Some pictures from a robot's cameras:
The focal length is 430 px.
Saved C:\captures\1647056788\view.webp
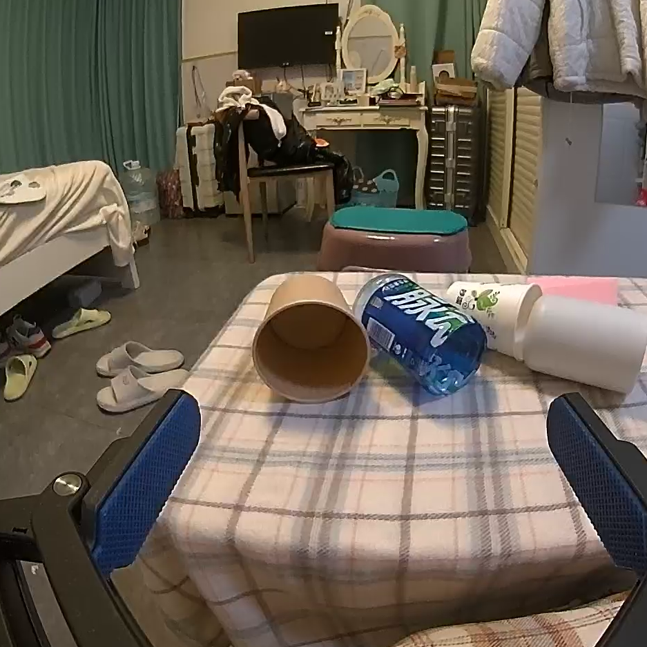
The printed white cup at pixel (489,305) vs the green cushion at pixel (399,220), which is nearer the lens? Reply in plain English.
Going with the printed white cup.
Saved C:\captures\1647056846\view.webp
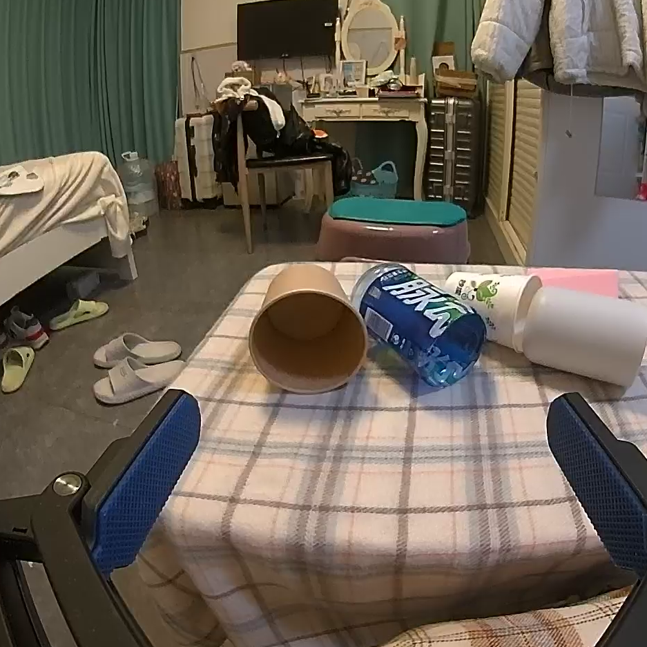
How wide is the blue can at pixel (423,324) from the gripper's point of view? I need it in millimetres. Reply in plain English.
It measures about 62 mm.
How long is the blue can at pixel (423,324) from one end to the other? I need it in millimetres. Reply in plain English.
Best guess, 123 mm.
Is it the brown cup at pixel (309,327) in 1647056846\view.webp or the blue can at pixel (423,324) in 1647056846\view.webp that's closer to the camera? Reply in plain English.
The blue can is the nearer one.
